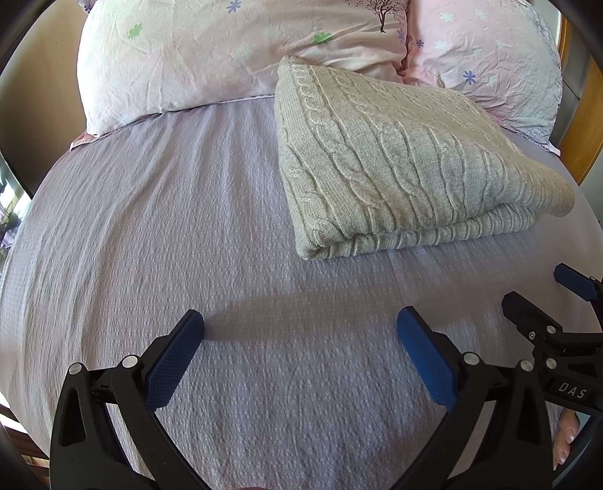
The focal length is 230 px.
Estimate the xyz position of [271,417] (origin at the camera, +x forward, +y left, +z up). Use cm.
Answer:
(8.4, 1.3, -7.7)

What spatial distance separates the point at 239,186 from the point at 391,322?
132 millimetres

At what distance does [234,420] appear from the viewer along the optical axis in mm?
82

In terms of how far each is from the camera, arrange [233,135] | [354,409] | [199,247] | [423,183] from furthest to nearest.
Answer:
[233,135]
[199,247]
[423,183]
[354,409]

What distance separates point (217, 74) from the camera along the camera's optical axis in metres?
0.208

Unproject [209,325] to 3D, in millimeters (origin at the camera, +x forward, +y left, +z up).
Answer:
(108, 46, -41)

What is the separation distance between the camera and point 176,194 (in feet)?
0.519

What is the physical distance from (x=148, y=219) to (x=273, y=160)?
108 mm

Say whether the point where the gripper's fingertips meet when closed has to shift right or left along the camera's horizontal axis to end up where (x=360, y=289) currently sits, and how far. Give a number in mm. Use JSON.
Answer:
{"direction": "right", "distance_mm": 33}

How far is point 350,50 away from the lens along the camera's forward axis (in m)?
0.206

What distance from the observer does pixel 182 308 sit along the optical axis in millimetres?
112

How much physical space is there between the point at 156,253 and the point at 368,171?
0.450 feet

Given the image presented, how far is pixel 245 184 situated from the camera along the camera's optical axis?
16.0cm

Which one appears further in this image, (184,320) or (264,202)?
(264,202)

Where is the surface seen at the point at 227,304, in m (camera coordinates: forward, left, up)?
(0.114, 0.037, -0.030)

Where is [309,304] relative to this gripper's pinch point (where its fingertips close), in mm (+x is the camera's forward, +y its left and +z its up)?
(-16, -6, 5)

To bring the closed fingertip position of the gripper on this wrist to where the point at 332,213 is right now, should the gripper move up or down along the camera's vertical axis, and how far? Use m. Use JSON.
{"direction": "up", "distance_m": 0.051}

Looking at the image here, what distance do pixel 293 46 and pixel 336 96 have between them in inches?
5.97

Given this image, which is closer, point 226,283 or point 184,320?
point 184,320

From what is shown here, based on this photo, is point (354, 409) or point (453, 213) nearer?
point (354, 409)

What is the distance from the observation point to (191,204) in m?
0.151

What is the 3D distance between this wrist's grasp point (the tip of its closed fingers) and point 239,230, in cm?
5.8

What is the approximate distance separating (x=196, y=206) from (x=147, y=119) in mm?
233

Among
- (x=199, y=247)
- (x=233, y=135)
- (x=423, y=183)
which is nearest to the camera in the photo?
(x=423, y=183)

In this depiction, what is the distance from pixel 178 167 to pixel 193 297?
0.409ft

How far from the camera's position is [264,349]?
0.334 feet

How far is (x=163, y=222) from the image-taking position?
0.470 feet
